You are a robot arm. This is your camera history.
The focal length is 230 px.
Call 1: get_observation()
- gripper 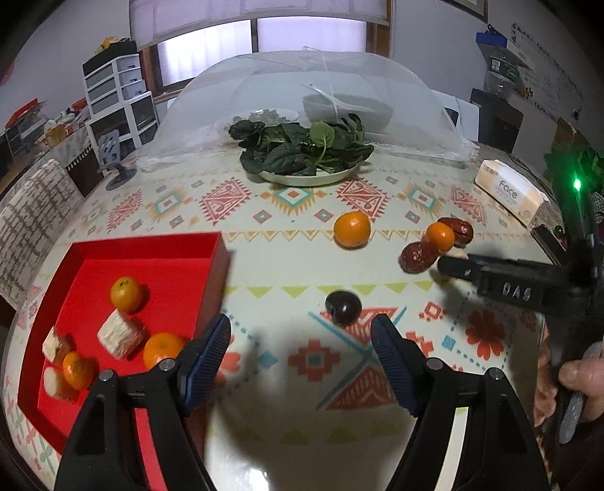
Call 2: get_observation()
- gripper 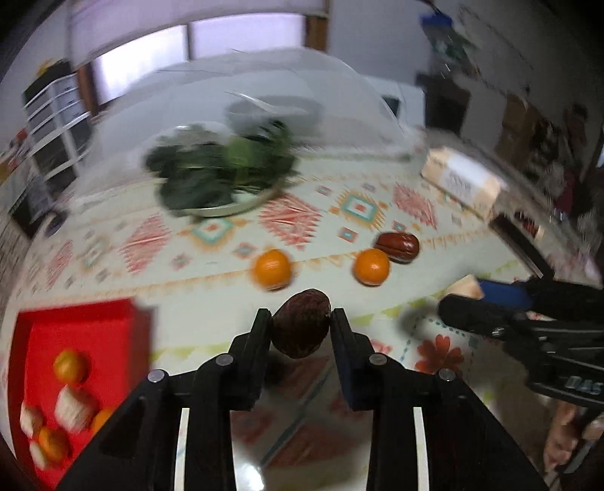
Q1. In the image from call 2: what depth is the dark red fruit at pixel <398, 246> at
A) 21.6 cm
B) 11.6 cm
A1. A

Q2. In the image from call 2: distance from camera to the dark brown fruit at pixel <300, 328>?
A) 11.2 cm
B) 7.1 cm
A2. A

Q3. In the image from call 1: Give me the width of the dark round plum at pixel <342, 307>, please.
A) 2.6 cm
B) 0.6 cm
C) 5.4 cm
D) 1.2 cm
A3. A

